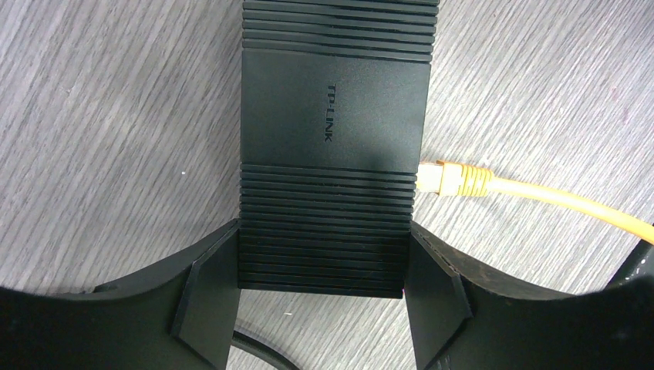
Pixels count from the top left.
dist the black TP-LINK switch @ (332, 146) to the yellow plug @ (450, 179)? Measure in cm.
5.0
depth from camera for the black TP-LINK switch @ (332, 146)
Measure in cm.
11.7
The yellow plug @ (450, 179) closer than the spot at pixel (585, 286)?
yes
